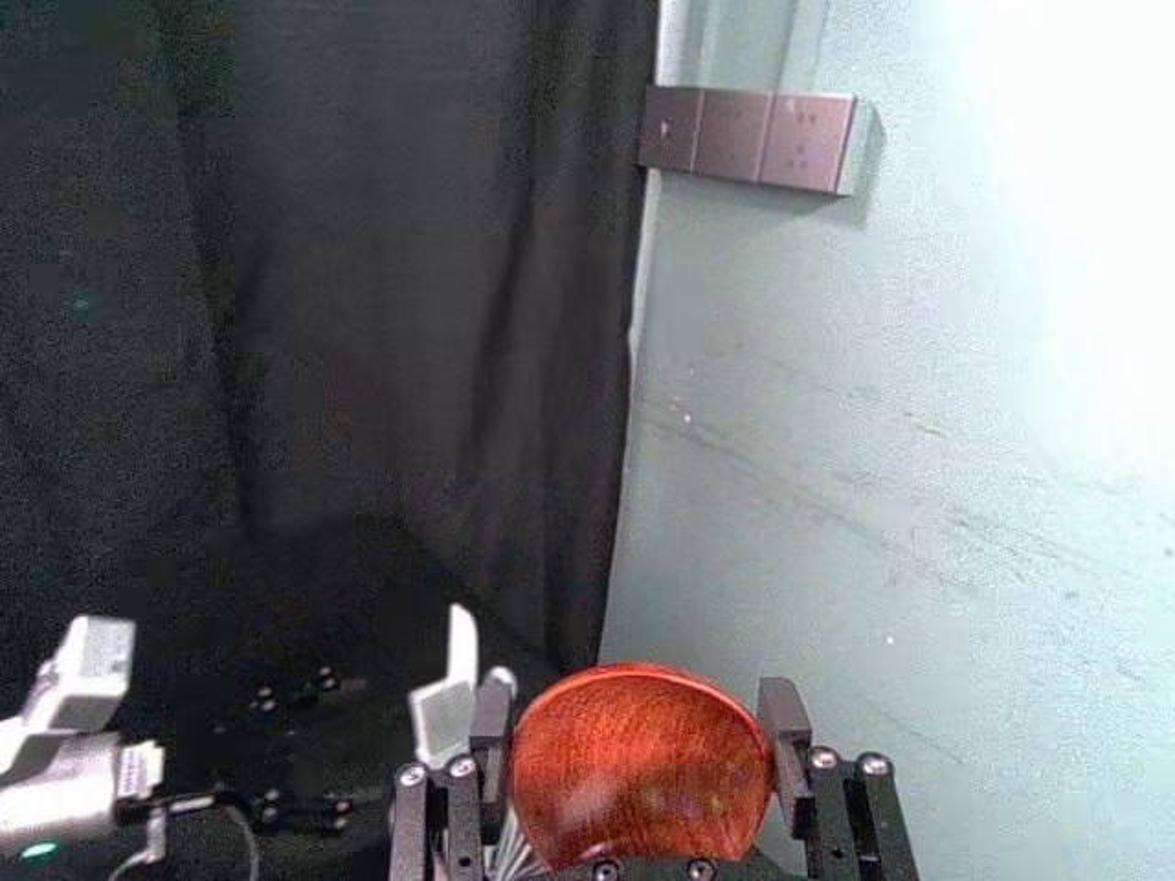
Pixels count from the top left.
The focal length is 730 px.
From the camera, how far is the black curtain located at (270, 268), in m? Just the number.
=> 0.743
